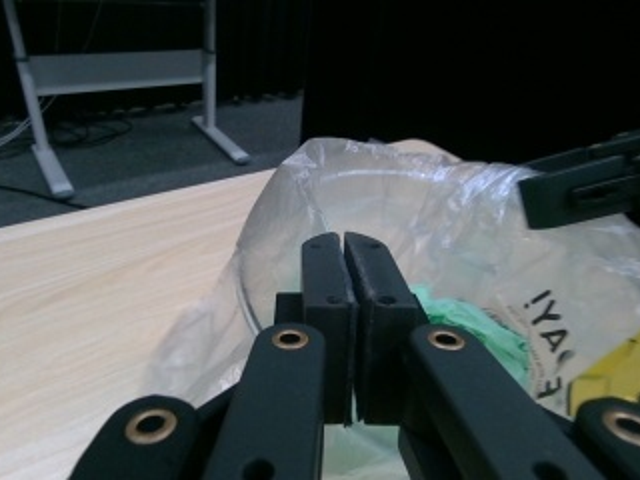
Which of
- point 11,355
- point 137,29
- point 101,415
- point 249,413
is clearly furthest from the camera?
point 137,29

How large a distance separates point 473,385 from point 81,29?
7.703 ft

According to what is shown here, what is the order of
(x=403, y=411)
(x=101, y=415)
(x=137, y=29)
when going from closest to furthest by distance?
(x=403, y=411) → (x=101, y=415) → (x=137, y=29)

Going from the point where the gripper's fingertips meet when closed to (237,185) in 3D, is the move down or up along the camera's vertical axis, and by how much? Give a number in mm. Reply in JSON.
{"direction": "up", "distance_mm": 72}

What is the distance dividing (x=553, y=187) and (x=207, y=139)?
2116 millimetres

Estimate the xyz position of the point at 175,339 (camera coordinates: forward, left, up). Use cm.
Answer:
(31.0, 10.5, -7.2)

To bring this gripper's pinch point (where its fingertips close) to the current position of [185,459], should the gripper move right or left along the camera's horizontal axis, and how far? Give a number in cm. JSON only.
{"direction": "left", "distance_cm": 2.1}

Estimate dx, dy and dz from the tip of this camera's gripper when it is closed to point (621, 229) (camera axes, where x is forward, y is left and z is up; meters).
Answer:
(0.093, -0.136, 0.013)

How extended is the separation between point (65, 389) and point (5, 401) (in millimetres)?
33

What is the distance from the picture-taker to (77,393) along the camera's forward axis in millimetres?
268

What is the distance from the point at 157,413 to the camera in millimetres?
57

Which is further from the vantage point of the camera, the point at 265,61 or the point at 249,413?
the point at 265,61

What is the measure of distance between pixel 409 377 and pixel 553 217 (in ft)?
0.482

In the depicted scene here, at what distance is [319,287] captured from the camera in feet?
0.283

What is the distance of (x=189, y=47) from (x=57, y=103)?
705mm

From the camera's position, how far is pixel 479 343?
72mm

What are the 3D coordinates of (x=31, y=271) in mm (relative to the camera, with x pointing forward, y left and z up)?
(344, 237, -25)

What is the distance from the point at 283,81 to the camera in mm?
2734

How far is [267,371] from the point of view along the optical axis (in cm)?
6.3

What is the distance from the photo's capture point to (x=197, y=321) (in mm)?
321

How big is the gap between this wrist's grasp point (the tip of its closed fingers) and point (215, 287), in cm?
26.3

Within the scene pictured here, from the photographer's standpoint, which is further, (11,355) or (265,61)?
(265,61)

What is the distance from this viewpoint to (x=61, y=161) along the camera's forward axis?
5.836ft

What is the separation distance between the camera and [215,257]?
39.6cm

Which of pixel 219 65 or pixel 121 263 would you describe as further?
pixel 219 65

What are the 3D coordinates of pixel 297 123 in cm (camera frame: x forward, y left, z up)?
(248.9, 13.4, 67.1)

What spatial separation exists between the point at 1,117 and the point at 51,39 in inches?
16.70
